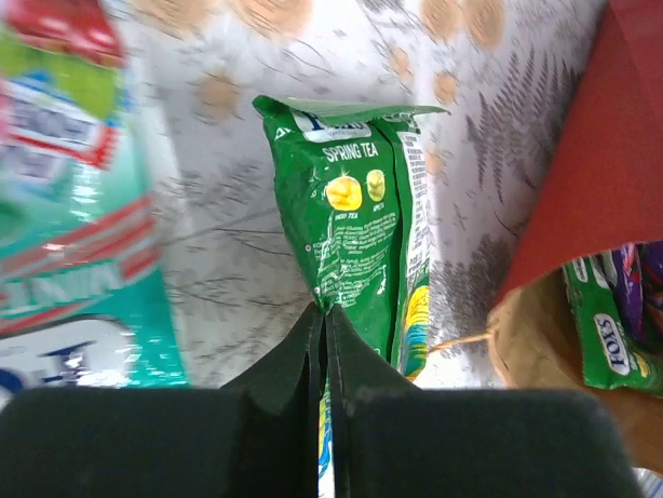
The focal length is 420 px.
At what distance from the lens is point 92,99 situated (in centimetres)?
12.4

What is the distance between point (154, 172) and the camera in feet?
0.524

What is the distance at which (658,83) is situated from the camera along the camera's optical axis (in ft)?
0.757

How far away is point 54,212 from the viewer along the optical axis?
122 millimetres

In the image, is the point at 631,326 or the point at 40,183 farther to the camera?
the point at 631,326

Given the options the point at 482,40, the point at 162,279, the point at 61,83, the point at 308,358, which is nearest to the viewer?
the point at 308,358

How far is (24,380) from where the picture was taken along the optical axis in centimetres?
12.6

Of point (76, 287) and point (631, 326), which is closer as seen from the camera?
point (76, 287)

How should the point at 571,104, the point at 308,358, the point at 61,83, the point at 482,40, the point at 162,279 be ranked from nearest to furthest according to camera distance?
the point at 308,358
the point at 61,83
the point at 162,279
the point at 482,40
the point at 571,104

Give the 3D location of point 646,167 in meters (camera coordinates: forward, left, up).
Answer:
(0.207, -0.157, 0.040)

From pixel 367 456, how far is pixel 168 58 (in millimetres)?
165

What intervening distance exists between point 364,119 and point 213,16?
0.246 ft

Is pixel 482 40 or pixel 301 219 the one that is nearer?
pixel 301 219

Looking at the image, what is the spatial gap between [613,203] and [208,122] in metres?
0.198

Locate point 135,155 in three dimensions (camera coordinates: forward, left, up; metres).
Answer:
(0.138, 0.065, 0.031)

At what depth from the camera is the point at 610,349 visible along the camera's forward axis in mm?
285

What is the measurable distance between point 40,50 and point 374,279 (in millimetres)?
123

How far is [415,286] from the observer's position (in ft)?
0.606

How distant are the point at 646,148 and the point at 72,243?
0.260m

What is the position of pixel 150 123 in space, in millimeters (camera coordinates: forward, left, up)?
(156, 67, 47)

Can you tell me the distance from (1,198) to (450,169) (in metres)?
0.220

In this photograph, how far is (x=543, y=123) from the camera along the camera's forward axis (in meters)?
0.310

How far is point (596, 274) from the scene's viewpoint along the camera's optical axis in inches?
12.04
